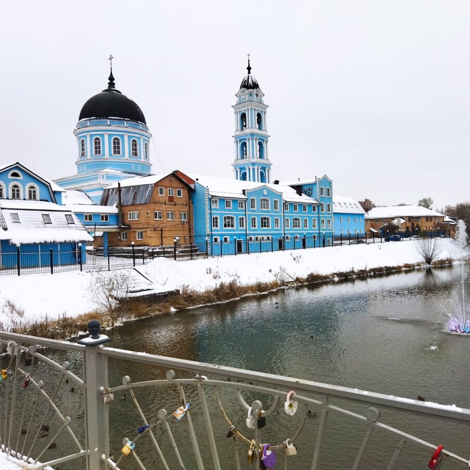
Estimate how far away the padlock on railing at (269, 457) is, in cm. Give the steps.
Edges: (269, 444), (266, 468)
True size: about 16.0 cm
Size in the image = sqrt((269 - 266)^2 + (468 - 444)^2) = 24 px
Focal length: about 410 px
Distance from the camera = focal length * true size / size in the image = 410 * 16.0 / 24 = 273.3 cm
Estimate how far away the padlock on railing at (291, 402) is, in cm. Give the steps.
Edges: (294, 391), (288, 415)
True size: about 15.3 cm
Size in the image = sqrt((294 - 288)^2 + (415 - 391)^2) = 25 px
Distance from the camera = focal length * true size / size in the image = 410 * 15.3 / 25 = 250.9 cm
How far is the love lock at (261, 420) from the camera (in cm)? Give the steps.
Edges: (260, 410), (260, 429)
True size: about 12.5 cm
Size in the image = 429 - 410 = 19 px
Distance from the camera = focal length * true size / size in the image = 410 * 12.5 / 19 = 269.7 cm
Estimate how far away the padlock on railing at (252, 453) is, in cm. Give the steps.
Edges: (253, 440), (250, 463)
True size: about 16.4 cm
Size in the image = sqrt((253 - 250)^2 + (463 - 440)^2) = 23 px
Distance from the camera = focal length * true size / size in the image = 410 * 16.4 / 23 = 292.3 cm
